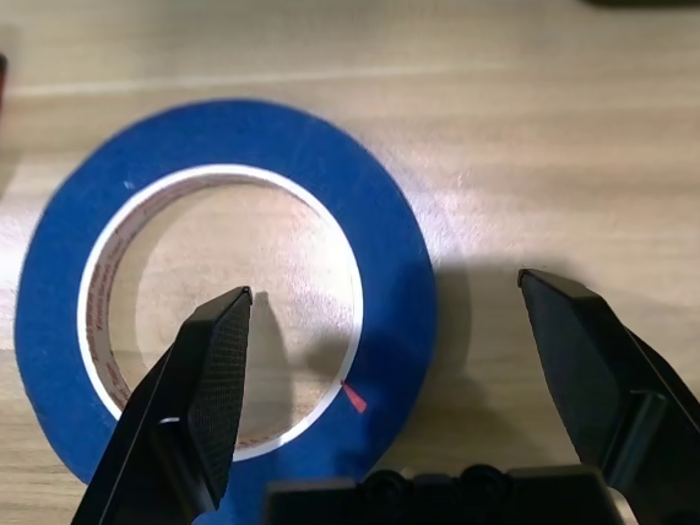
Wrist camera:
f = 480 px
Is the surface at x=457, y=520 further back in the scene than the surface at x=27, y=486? Nope
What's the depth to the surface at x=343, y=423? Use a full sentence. Measured from the camera, the surface at x=343, y=423 is 13.6 cm away.
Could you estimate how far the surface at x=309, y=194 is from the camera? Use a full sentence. From the lens, the surface at x=309, y=194 is about 14.5 cm away.
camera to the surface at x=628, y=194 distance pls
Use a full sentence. The surface at x=628, y=194 is at a depth of 14.1 cm.
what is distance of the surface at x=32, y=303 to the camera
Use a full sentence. The surface at x=32, y=303 is at a depth of 14.8 cm.
